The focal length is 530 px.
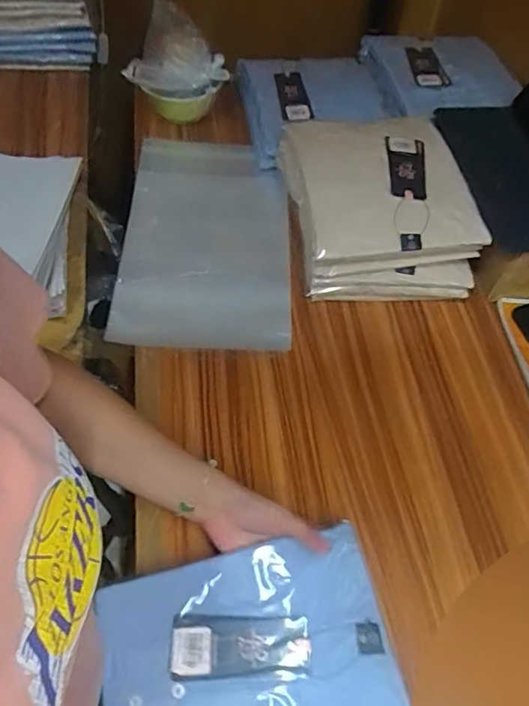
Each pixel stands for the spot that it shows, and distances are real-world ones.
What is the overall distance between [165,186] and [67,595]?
69.0 centimetres

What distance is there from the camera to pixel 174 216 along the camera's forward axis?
799 mm

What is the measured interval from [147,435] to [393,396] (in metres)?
0.308

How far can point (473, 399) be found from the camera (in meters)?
0.639

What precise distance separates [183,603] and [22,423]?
295 mm

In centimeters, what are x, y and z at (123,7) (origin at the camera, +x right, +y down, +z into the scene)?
(-26.8, -65.5, 100.9)

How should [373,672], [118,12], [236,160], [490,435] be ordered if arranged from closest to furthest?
[373,672]
[490,435]
[236,160]
[118,12]

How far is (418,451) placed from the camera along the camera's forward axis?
0.609 meters

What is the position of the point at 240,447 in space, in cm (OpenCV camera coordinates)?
(-2.7, 10.9, 60.9)

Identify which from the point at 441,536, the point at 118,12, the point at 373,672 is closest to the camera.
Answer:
the point at 373,672

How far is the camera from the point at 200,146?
34.62 inches

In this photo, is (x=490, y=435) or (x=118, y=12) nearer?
(x=490, y=435)

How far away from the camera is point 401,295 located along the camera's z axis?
0.707 metres

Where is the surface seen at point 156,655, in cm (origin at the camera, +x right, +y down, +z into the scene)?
(-9.3, 26.0, 45.7)

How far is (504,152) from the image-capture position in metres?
0.731

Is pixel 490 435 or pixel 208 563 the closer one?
pixel 208 563

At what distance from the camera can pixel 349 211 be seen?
648mm

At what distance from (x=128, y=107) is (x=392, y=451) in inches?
38.23

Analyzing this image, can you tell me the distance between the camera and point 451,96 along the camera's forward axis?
2.770 feet

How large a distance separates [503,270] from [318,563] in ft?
1.418

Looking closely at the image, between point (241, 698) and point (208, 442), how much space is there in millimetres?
253

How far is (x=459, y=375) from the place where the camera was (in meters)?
0.652

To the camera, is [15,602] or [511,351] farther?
[511,351]
